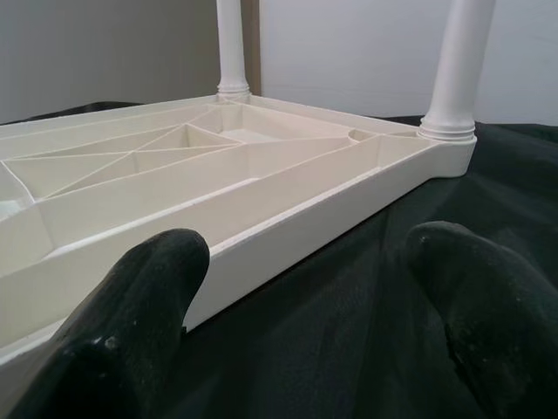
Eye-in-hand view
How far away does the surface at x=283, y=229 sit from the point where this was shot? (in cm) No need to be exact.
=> 16 centimeters
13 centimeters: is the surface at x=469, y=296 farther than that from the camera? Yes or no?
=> no
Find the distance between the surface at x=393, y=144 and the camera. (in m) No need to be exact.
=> 0.29 meters
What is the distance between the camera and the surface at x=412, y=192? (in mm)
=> 247 millimeters
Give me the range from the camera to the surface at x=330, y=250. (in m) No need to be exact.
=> 0.19 meters
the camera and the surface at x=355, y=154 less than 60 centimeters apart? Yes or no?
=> yes
